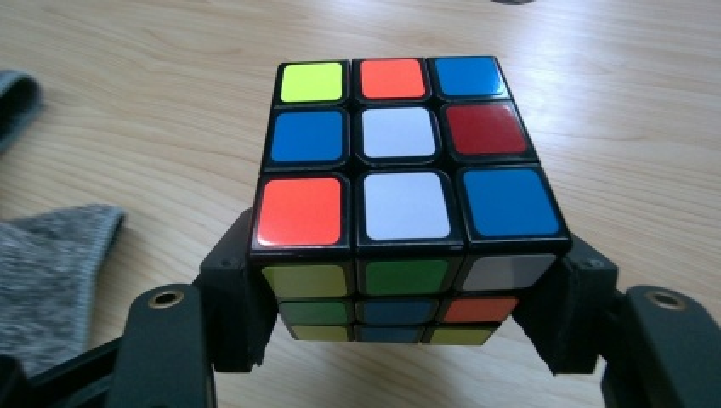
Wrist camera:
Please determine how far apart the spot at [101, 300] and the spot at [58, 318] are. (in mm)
roughly 15 mm

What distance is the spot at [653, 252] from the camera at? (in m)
It's about 0.165 m away.

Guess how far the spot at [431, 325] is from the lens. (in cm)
Roughly 9.1 cm.

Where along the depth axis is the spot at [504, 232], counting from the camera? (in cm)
It's 6.6 cm away.

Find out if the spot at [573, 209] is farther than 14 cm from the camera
Yes.

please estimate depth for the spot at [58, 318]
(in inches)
Roughly 5.9 in from the viewpoint.

